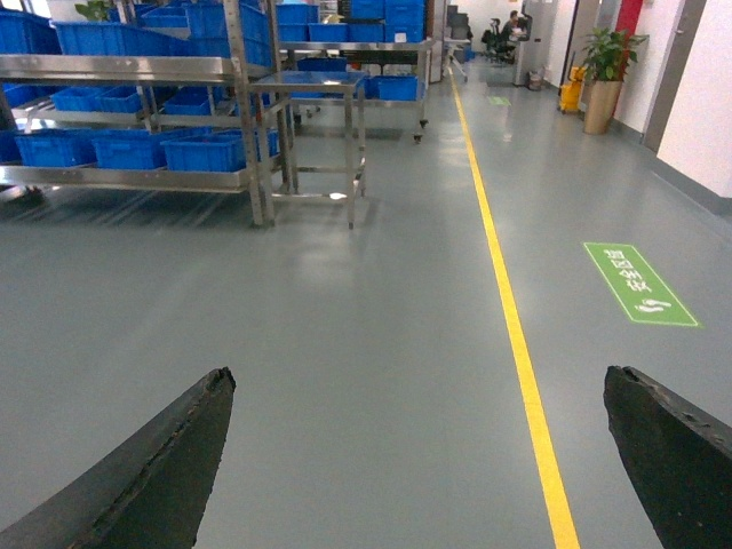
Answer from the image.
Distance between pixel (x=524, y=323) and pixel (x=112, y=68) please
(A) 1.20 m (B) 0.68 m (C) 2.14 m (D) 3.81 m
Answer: C
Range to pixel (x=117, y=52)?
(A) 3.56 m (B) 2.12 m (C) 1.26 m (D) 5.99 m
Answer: B
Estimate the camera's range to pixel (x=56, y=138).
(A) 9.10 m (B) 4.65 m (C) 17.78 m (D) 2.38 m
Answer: D
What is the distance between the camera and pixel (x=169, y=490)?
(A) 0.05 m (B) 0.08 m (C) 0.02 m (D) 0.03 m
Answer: B
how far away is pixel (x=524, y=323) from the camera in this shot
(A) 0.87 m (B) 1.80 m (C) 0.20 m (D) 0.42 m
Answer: B
